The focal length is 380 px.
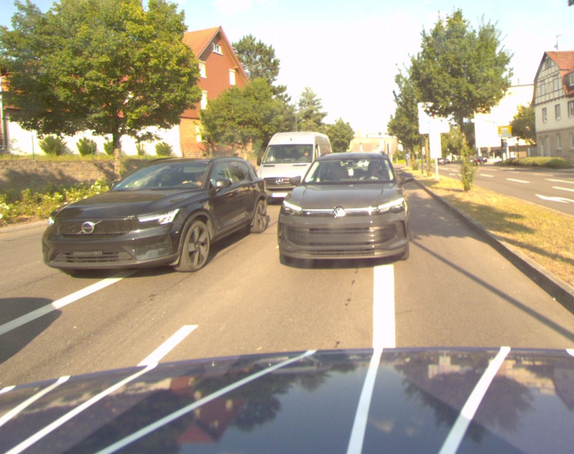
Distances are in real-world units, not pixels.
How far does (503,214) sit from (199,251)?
22.1ft

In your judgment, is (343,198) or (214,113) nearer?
(343,198)

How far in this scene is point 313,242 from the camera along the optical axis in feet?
15.5

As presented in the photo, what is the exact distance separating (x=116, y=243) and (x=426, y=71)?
973cm

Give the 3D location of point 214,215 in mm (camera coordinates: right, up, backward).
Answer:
(-1042, 216, -6429)

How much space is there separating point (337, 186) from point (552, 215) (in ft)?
19.0

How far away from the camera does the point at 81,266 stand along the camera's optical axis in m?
5.32

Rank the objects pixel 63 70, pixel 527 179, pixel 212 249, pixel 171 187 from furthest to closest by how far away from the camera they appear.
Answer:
pixel 527 179, pixel 63 70, pixel 171 187, pixel 212 249

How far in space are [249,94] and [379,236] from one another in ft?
72.7

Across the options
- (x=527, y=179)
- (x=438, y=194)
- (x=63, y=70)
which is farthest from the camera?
(x=527, y=179)

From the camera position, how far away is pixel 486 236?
626 cm

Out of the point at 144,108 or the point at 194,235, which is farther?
the point at 144,108

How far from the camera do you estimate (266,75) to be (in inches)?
1717

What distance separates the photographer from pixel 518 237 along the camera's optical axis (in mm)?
6025

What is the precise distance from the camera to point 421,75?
10814mm

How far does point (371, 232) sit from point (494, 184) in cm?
1546

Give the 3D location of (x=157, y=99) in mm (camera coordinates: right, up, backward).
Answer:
(-5356, 5540, -17342)

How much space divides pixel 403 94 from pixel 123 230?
20143 millimetres

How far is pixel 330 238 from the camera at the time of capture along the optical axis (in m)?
4.74

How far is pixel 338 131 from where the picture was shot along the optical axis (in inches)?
1869

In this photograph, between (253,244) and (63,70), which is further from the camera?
(63,70)

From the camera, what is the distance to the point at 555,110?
31.7 m

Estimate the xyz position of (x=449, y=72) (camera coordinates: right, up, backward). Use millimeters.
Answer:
(5135, 4851, -10617)
